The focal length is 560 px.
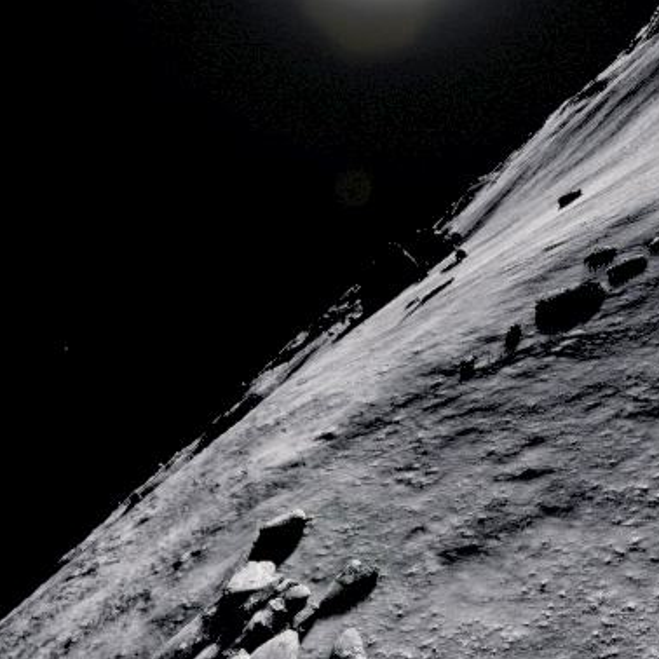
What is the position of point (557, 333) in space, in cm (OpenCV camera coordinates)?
(624, 7, 1519)

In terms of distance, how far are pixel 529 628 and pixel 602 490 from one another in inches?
102

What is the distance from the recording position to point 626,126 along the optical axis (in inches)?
2557

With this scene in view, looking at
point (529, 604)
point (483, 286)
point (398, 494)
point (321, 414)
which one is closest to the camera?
point (529, 604)

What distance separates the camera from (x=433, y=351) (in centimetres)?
2028

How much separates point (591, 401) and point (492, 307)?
9.42 metres

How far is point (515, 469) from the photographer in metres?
10.8

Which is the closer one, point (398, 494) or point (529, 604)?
point (529, 604)

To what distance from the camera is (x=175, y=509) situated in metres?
25.4

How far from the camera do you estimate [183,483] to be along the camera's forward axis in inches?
1170

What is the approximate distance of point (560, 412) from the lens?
11621 mm

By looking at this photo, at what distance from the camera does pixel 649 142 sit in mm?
42466

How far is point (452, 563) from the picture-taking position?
947 cm

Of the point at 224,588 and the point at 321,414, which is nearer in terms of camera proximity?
the point at 224,588

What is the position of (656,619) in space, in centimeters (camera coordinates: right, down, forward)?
(374, 327, 664)

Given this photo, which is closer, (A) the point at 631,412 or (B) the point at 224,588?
(A) the point at 631,412

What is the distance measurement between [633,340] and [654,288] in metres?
2.50

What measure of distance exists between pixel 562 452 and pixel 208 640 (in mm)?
7185

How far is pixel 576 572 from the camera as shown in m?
7.89

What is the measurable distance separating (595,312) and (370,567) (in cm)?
908

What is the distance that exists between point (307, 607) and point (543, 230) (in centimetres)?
2639

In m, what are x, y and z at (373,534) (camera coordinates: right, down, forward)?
(0.90, 4.00, 11.56)

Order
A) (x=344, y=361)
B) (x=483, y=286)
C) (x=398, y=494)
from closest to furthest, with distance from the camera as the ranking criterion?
(x=398, y=494), (x=483, y=286), (x=344, y=361)
